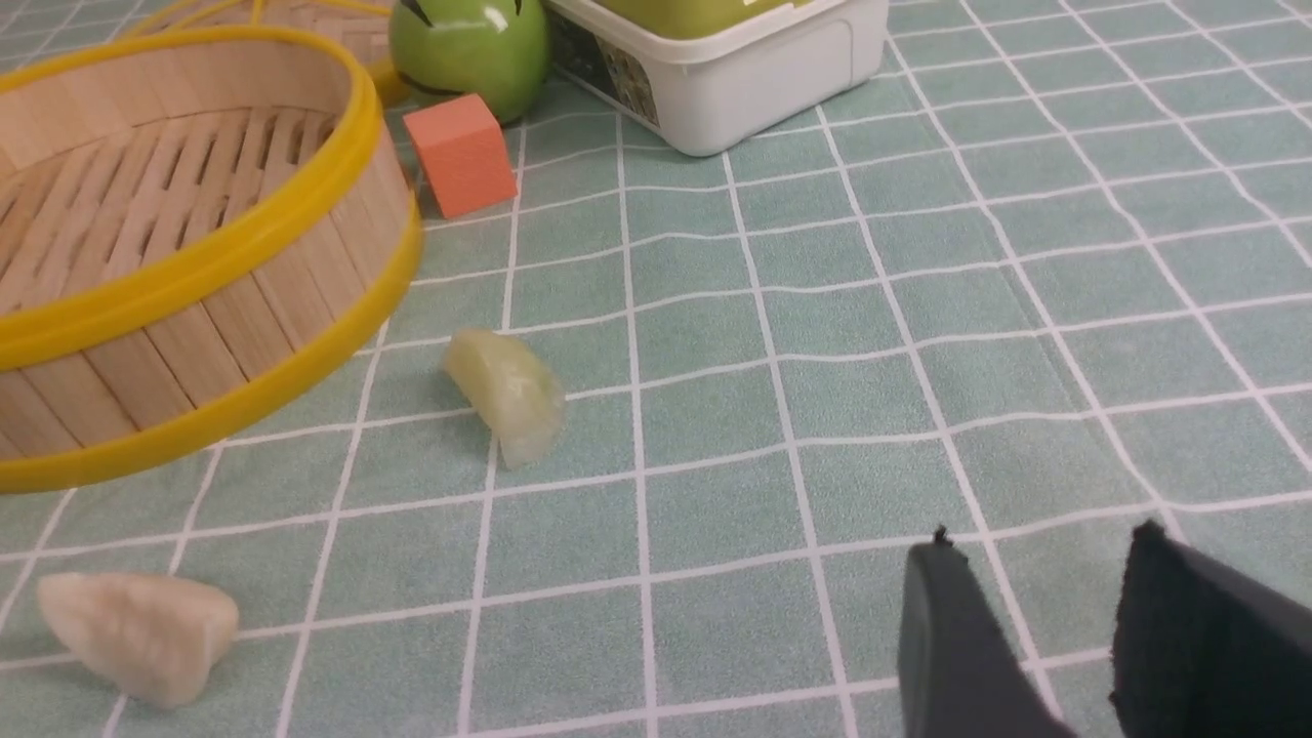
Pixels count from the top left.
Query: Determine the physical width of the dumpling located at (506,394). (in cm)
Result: My estimate is 2.8cm.
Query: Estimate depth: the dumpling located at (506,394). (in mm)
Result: 302mm.
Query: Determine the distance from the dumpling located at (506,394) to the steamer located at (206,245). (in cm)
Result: ~10.6cm
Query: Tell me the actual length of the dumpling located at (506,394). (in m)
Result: 0.050m end to end.
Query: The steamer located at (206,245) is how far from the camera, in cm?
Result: Estimated at 29.7cm.
